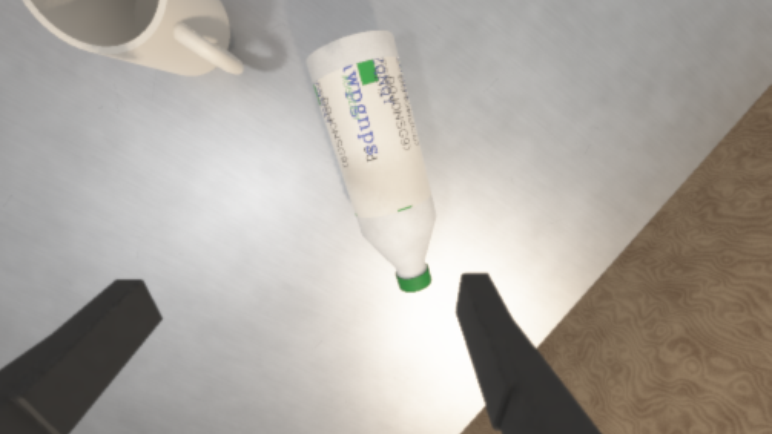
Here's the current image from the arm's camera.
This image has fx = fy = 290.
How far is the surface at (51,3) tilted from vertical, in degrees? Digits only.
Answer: 2
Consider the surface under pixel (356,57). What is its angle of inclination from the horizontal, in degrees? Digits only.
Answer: 4
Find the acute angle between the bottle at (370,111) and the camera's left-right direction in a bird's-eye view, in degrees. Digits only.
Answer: 74
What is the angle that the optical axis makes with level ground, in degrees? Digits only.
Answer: 73
